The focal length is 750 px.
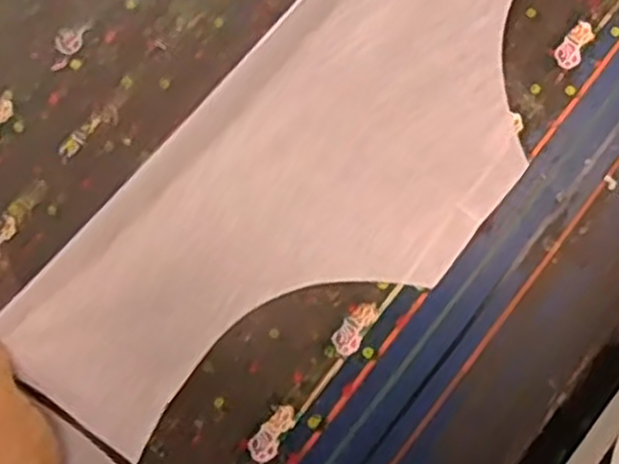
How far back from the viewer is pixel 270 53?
47.3 centimetres

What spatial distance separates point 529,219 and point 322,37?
172mm

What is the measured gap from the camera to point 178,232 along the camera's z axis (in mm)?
478

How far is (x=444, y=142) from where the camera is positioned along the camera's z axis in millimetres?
456

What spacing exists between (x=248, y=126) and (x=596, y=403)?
0.421 metres

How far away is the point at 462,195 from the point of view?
0.452 metres

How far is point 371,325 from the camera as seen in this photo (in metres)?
0.459

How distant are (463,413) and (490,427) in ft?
0.062

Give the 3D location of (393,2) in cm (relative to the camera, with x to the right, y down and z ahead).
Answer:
(5.4, -14.6, 47.0)

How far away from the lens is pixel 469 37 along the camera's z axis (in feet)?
1.507

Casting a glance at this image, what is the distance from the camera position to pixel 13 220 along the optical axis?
19.77 inches

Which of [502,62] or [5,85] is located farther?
[5,85]

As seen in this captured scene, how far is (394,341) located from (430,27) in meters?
0.197

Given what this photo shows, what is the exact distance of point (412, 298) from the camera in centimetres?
45.6

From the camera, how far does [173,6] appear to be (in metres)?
0.498

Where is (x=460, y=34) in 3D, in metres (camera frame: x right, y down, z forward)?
(0.095, -0.125, 0.460)

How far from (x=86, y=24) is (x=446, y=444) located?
0.345 m

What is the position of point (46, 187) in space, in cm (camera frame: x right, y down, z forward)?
(-15.6, -2.8, 50.1)

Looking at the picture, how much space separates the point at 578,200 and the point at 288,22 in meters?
0.212
